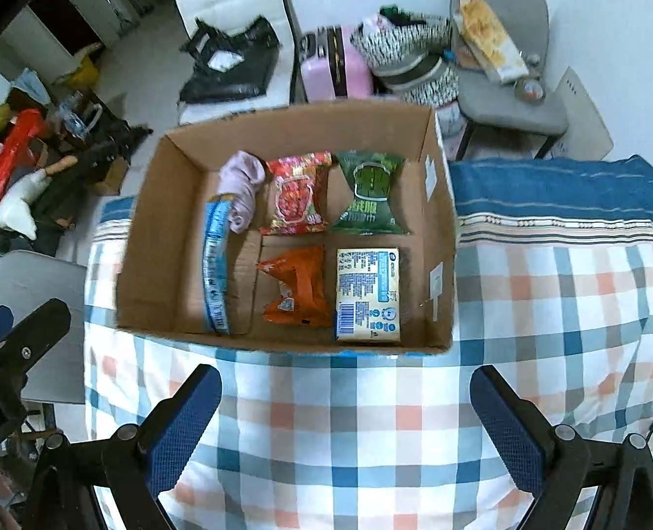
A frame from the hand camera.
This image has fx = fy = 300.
Distance of the surface at (512, 230) from the lens? Answer in inches.
Answer: 13.4 inches.
Let me know the depth of the surface at (389, 366). Answer in inches.
Answer: 12.6 inches.
How far away does the surface at (374, 517) sit from the point where this was shot? Answer in inches.
Answer: 10.6 inches.
Depth estimate for the surface at (492, 271), please. Answer in inches.
Answer: 12.9 inches.
Please report the distance between the lens and the surface at (464, 518). Answer in inches.
Answer: 9.7 inches.
how far away is the surface at (554, 399) from the camera in this shot
Answer in inches.
Answer: 10.5 inches.
Find the real distance, not the image one, between the surface at (464, 518) and the surface at (374, 517). Answer in inches.
Answer: 4.6 inches.
From this vantage point, how far off is the surface at (509, 306)? Answer in inches.
Answer: 12.4 inches.
